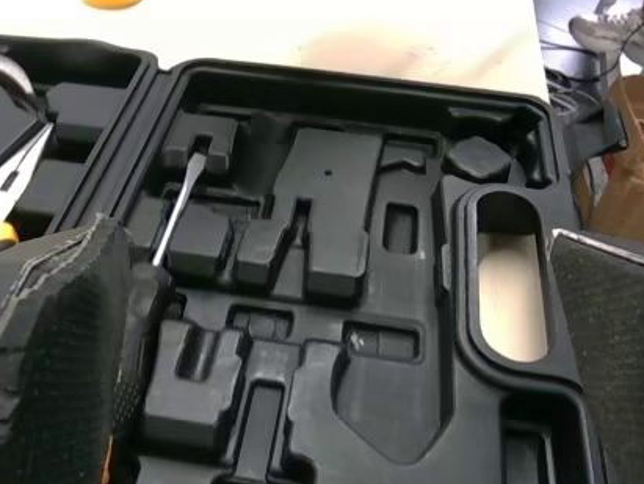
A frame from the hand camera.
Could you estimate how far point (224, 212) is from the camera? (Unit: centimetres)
27.2 centimetres
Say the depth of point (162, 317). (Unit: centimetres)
22.1 centimetres
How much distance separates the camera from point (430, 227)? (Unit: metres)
0.268 metres
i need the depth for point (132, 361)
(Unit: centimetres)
20.0 centimetres
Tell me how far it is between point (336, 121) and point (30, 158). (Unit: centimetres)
14.1 centimetres
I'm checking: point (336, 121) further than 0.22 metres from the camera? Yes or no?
Yes
